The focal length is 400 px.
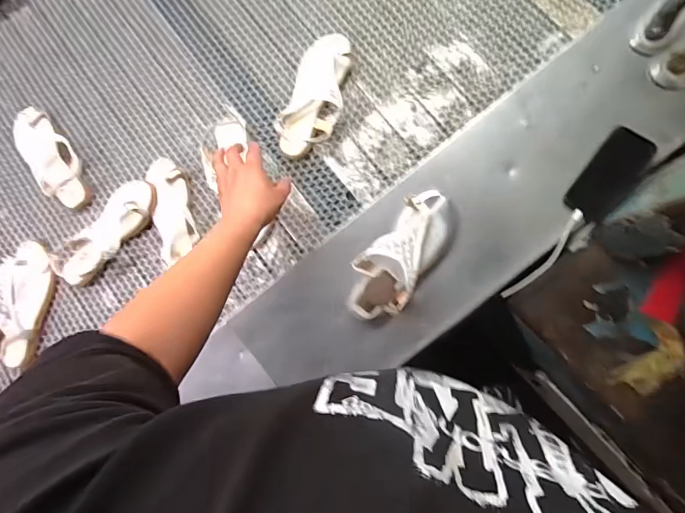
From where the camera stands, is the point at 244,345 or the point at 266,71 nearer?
the point at 244,345

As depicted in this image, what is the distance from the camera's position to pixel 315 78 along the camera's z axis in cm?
71.6

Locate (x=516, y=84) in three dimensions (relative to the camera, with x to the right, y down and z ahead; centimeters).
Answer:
(29.9, -29.6, 68.9)

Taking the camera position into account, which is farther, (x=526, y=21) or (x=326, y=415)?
(x=526, y=21)

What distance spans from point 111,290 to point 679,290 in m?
0.975

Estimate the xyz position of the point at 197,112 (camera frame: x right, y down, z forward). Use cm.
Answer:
(-28.0, -27.7, 77.1)

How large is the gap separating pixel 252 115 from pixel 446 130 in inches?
14.18

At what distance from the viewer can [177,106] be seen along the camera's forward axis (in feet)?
2.563

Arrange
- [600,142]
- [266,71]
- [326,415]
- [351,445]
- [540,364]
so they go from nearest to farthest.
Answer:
[351,445]
[326,415]
[600,142]
[266,71]
[540,364]

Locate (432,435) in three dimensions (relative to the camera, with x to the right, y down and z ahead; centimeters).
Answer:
(5.8, 11.6, 25.9)

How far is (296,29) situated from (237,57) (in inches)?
4.85

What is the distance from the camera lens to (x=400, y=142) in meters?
0.712

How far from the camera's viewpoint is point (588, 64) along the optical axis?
0.663 m

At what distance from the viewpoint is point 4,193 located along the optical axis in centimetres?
81.7

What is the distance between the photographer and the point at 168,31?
2.617ft

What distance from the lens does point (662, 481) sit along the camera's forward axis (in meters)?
0.678

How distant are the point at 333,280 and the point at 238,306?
18.5 centimetres

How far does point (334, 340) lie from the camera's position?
666 millimetres

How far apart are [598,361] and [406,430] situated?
1.842 ft

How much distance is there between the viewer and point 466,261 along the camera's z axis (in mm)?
660

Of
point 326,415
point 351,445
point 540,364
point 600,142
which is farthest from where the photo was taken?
point 540,364

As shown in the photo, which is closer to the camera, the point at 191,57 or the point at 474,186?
the point at 474,186

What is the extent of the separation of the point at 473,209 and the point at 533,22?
35.7 centimetres
